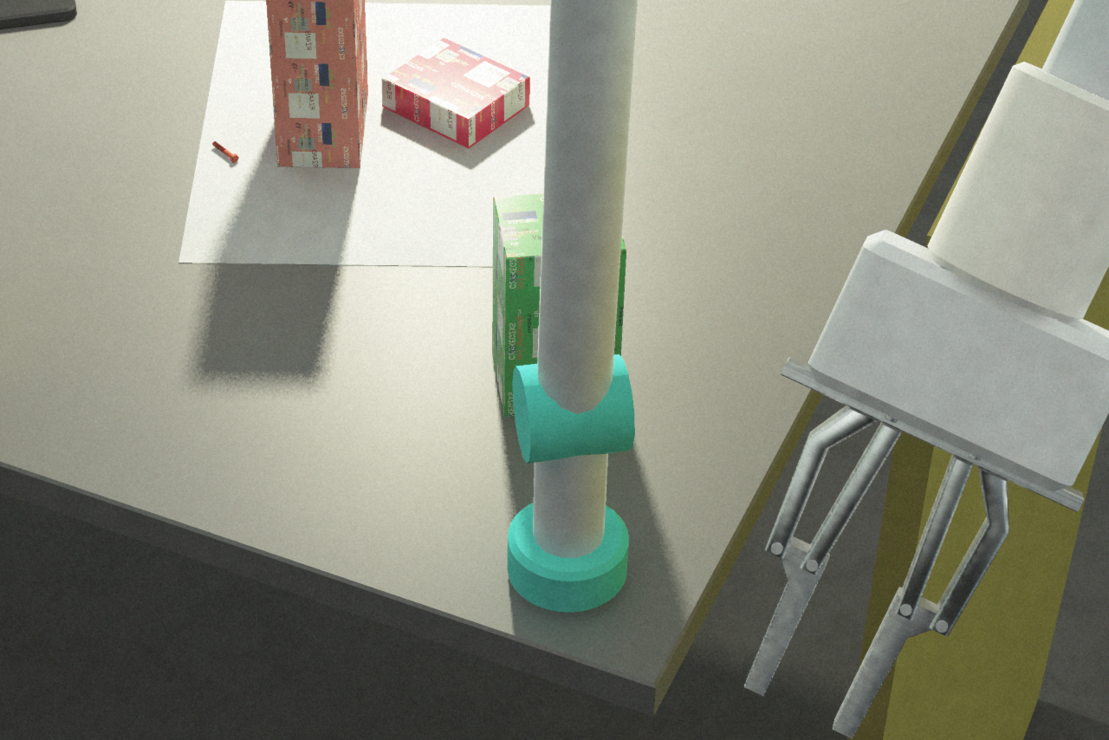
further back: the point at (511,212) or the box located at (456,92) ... the box located at (456,92)
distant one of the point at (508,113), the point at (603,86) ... the point at (508,113)
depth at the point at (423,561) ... 1.5 meters
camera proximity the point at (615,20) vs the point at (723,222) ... the point at (615,20)
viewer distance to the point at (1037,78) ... 0.9 meters
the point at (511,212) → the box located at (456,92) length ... 0.3 meters
